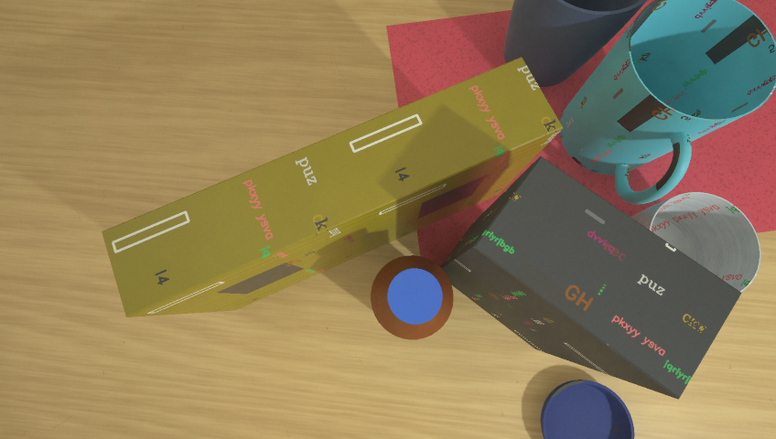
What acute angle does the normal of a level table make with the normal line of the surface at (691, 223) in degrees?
84°
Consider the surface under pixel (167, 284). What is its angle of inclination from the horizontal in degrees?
0°
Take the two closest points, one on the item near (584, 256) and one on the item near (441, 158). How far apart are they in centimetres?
1.5 centimeters
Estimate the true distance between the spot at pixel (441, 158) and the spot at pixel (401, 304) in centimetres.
8.3 centimeters
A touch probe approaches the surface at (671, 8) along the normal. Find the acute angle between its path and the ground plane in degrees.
2°
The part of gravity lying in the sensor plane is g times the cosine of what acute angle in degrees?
78°
